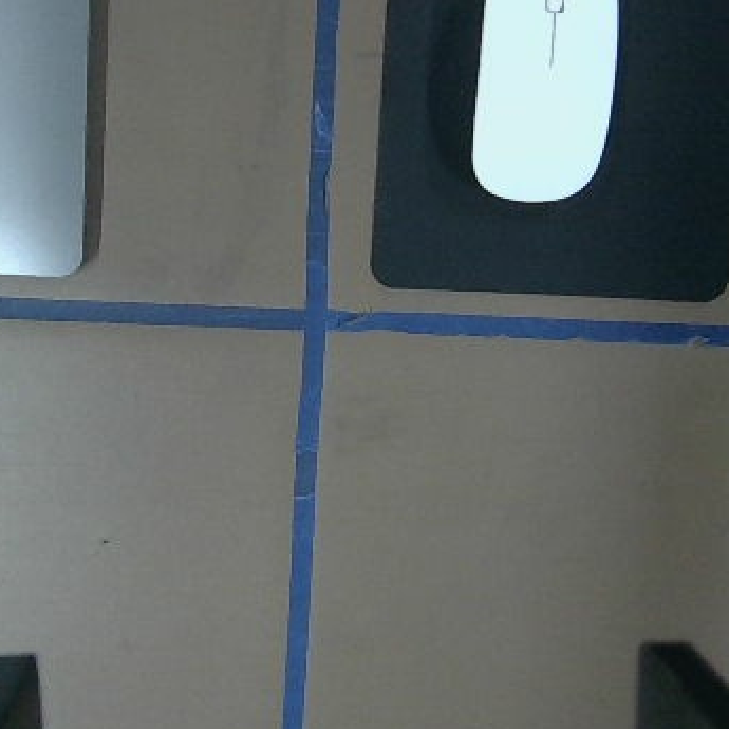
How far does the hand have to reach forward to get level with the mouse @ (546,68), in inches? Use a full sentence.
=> The remaining forward travel before the fingers are even with the mouse @ (546,68) is 10.7 inches.
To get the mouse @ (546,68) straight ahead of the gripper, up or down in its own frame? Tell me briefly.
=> Move up.
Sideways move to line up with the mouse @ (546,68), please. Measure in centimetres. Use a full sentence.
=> The off-center distance of the mouse @ (546,68) from the gripper centerline is 10.8 centimetres right.
